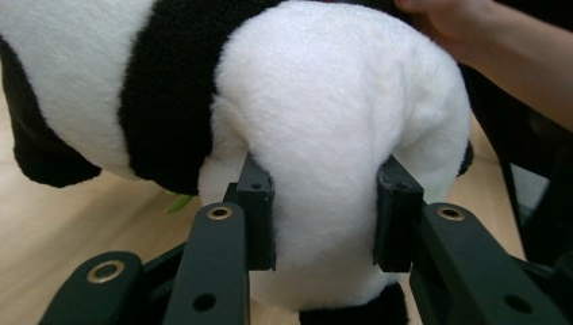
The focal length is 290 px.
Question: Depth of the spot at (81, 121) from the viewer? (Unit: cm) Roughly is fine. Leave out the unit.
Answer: 12

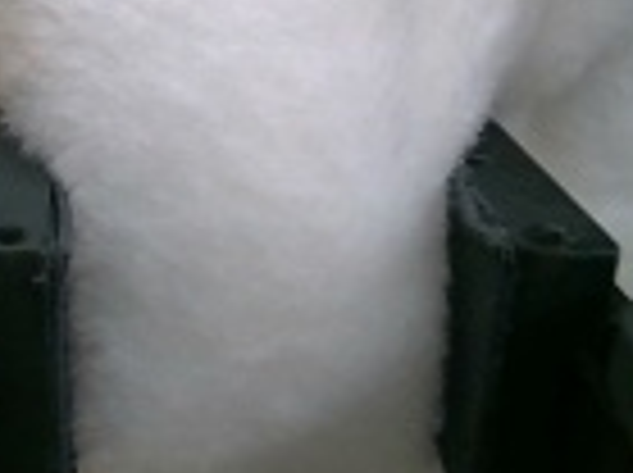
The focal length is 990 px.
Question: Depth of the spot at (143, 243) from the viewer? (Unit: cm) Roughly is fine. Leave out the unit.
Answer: 8

